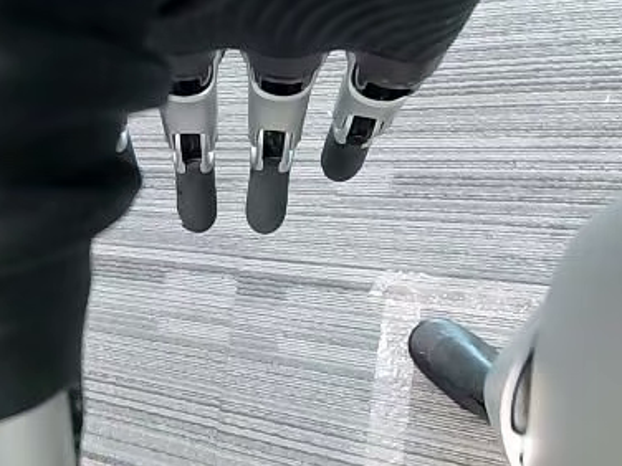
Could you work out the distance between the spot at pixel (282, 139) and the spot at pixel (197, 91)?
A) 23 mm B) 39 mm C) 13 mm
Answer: B)
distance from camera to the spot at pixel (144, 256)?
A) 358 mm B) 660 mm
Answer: B)
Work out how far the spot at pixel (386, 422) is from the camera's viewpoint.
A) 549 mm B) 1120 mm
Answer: A)
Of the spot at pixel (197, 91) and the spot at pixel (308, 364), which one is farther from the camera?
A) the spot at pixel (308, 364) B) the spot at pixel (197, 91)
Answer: A)
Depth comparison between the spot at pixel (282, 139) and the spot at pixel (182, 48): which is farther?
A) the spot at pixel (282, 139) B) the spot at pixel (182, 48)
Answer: A)
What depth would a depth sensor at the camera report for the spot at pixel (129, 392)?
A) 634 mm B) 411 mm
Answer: A)
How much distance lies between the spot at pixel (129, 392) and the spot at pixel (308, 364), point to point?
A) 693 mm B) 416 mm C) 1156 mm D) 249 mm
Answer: D)
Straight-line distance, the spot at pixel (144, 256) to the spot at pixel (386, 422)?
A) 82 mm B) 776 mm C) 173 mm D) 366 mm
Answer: D)
